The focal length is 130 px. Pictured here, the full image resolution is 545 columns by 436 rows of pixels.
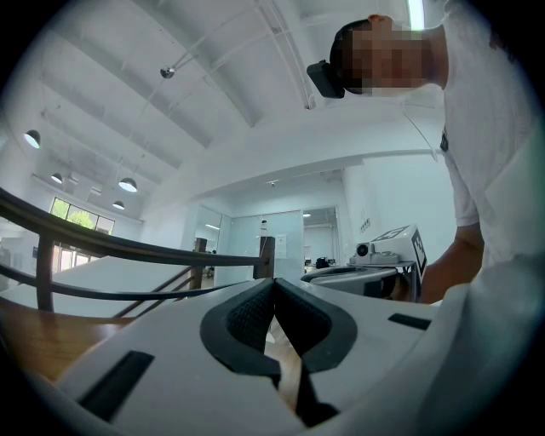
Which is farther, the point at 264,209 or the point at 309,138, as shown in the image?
the point at 264,209

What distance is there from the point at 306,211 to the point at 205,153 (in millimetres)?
3600

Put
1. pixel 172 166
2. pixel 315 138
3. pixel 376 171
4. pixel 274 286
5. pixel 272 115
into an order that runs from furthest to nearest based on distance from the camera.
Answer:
1. pixel 172 166
2. pixel 272 115
3. pixel 315 138
4. pixel 376 171
5. pixel 274 286

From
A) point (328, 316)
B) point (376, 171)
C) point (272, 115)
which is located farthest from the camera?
point (272, 115)

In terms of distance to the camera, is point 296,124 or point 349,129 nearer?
point 349,129

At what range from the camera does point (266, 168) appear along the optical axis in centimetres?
216.7

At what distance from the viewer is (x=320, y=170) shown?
1977 mm

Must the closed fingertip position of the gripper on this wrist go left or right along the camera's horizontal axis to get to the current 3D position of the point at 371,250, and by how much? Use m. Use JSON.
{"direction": "right", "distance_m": 0.134}

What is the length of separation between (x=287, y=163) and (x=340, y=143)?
91.1 cm

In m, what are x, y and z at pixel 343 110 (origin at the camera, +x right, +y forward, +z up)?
(1.431, 1.947, 2.151)

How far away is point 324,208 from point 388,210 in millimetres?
2466

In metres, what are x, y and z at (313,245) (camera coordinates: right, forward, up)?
(1.477, 4.406, -1.018)

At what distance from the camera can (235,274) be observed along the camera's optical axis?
380.9 centimetres

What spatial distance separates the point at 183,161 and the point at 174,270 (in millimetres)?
3946

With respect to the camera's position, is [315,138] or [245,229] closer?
[315,138]

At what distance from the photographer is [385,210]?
1312mm

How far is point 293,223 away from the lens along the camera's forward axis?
3978 millimetres

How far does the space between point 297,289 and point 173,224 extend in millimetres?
4392

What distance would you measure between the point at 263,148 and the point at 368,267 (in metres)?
2.678

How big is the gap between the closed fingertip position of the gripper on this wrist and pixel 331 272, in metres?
0.078

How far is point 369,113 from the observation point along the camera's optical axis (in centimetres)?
169.3

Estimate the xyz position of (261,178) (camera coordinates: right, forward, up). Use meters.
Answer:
(-0.189, 2.264, 0.702)

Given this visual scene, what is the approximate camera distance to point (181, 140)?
3.106 m

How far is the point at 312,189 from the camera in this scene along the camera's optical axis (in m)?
3.984

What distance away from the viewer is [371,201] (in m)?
1.563

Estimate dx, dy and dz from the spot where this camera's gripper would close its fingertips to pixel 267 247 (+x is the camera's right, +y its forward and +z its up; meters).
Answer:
(-0.066, 1.513, -0.335)

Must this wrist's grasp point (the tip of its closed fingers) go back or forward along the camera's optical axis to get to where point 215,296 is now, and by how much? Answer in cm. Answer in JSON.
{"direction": "back", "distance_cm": 4.2}
